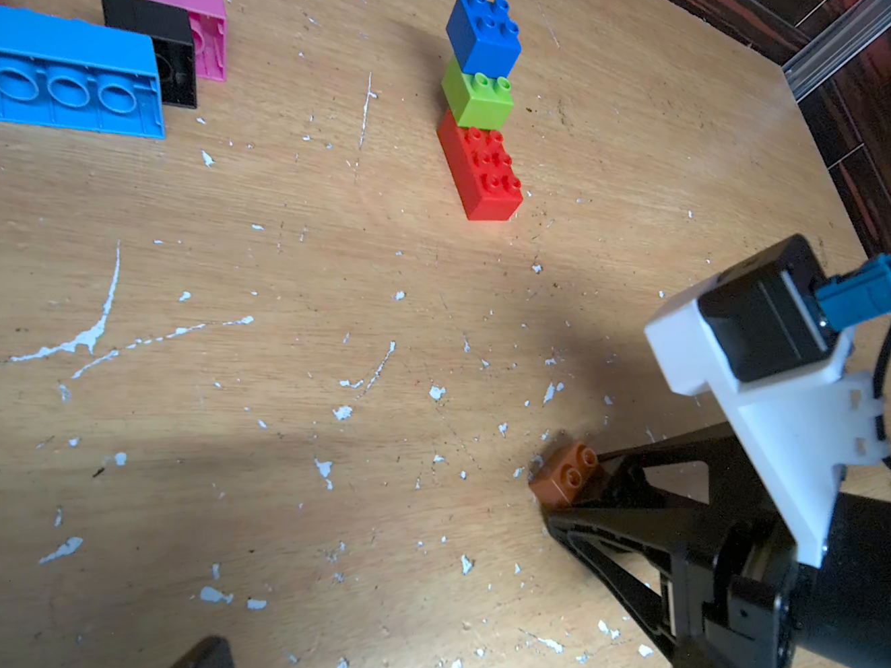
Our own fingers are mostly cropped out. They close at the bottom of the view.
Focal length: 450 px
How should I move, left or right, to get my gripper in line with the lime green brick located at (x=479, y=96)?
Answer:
right
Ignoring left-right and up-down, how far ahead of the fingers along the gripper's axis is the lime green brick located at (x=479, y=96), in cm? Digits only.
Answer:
24.3
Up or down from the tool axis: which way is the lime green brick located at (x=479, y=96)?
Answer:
up
